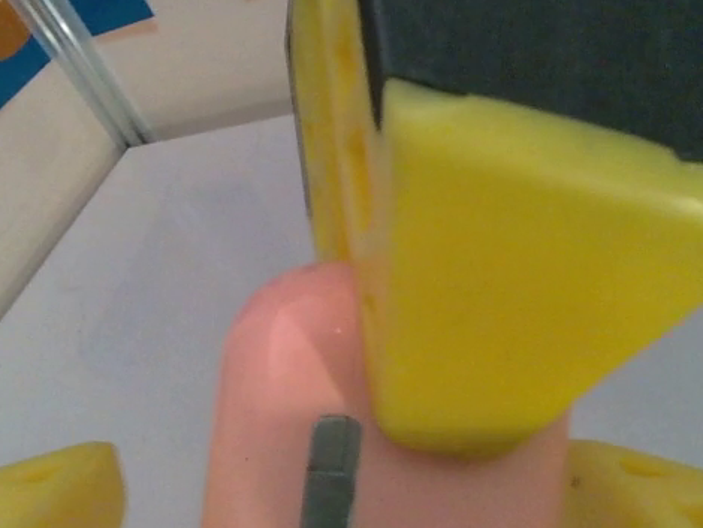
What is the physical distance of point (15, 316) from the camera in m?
0.557

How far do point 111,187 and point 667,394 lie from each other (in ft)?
1.975

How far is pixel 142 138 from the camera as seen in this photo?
77.8 centimetres

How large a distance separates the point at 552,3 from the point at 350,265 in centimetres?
4.1

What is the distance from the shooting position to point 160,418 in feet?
1.327

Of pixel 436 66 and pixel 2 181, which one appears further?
pixel 2 181

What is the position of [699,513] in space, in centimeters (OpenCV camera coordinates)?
(4.2, 3.0, 7.2)

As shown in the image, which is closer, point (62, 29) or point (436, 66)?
point (436, 66)

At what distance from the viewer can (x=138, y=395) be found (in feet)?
1.401

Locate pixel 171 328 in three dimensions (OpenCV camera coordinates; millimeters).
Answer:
(-145, 52, 467)

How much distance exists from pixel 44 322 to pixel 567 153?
0.578 m

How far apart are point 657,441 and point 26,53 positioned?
71.7 centimetres

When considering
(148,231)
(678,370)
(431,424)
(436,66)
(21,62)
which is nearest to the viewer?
(436,66)

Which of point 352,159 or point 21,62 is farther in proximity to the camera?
point 21,62

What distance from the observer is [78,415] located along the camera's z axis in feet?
1.420

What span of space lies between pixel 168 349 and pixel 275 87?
1.217ft

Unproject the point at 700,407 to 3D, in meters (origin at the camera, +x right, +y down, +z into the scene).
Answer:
(0.169, 0.070, 0.292)

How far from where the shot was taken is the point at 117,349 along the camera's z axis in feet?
1.548

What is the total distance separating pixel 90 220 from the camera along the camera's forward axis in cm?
63.9

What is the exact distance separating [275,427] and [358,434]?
0.010m

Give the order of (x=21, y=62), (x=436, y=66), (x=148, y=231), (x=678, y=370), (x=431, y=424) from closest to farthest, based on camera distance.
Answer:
(x=436, y=66)
(x=431, y=424)
(x=678, y=370)
(x=148, y=231)
(x=21, y=62)

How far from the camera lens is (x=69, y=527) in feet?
0.238

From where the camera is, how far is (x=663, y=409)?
0.297 m
